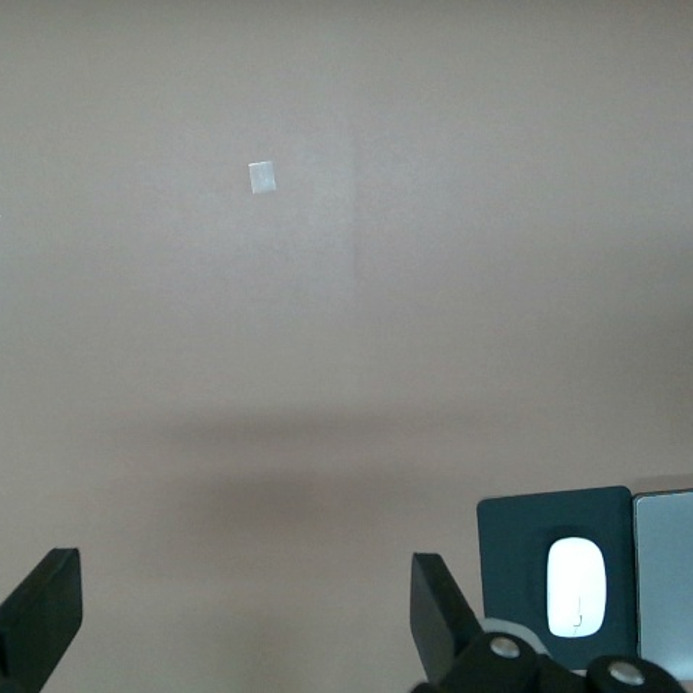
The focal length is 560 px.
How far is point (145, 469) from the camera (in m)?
0.61
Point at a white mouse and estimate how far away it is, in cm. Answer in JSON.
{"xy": [575, 559], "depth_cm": 58.3}
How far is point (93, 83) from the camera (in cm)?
55.9
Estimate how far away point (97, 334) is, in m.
0.59
